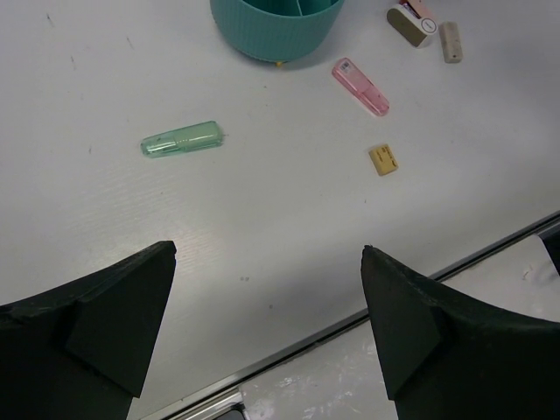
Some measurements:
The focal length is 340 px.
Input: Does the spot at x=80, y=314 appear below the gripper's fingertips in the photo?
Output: Yep.
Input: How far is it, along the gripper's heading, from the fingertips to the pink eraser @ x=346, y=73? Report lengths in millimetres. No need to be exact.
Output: 310
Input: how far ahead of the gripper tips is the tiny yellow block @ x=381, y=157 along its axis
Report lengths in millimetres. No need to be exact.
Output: 226
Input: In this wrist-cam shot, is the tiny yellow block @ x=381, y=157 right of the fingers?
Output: Yep.
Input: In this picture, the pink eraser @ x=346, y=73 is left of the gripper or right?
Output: right
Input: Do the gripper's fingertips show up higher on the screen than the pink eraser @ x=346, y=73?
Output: Nope.
